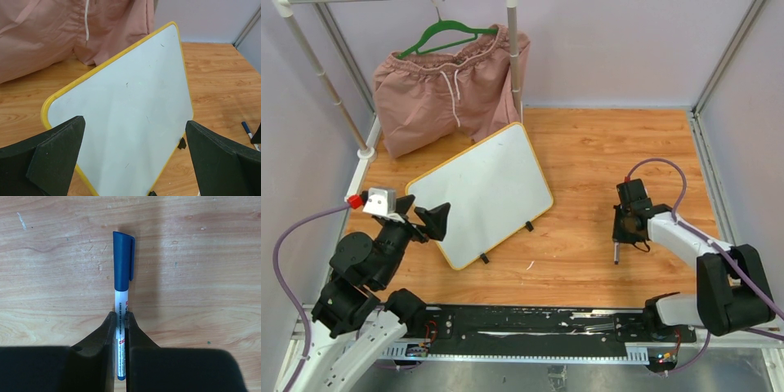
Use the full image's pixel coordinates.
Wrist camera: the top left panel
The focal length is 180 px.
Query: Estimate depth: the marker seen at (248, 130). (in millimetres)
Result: 541 mm
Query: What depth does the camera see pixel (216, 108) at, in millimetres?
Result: 588 mm
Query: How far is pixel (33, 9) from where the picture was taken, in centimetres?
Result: 32 cm
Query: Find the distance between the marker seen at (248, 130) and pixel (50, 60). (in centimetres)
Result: 63 cm
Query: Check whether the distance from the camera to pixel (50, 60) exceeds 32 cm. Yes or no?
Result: Yes
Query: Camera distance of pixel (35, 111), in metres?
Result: 0.46 m
